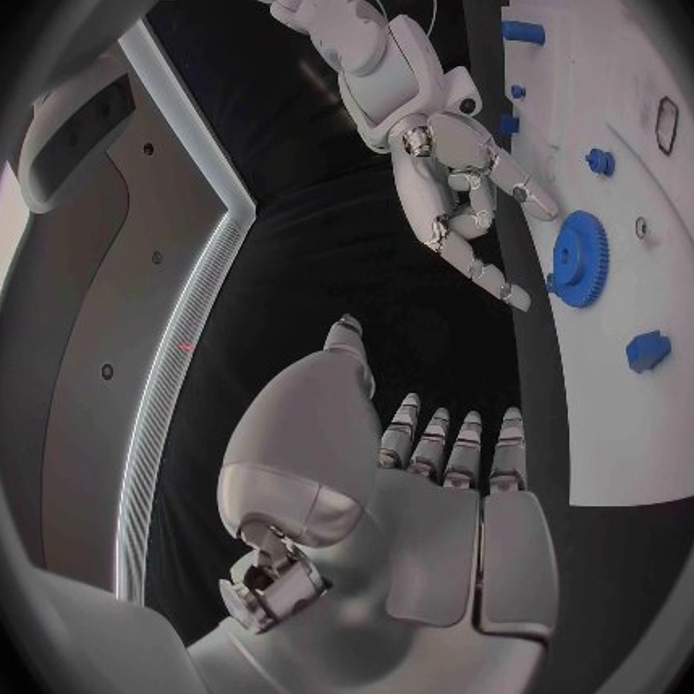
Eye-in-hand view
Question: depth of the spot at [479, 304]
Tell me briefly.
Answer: Maybe 526 millimeters.

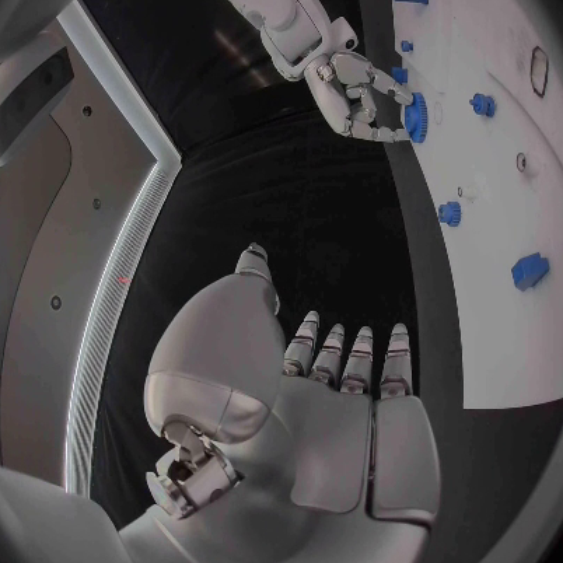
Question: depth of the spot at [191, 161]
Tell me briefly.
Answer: Maybe 1143 millimeters.

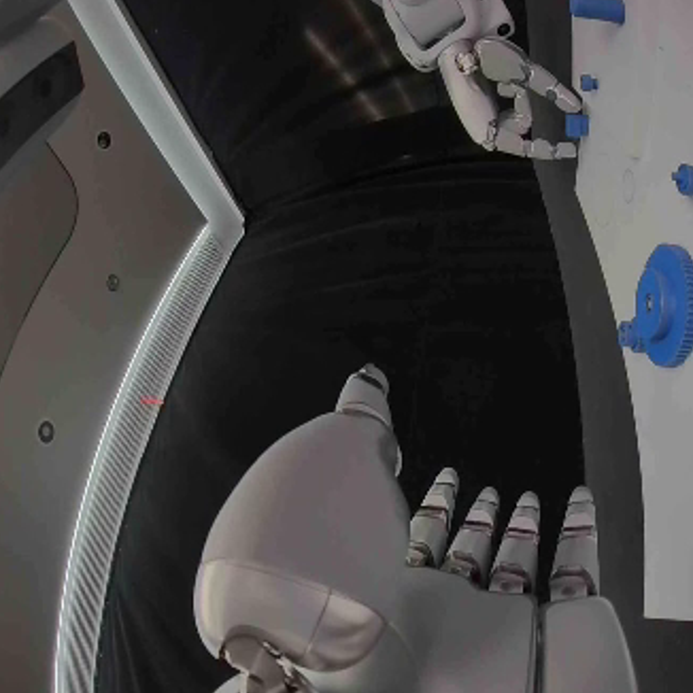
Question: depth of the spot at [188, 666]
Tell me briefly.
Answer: Maybe 538 millimeters.

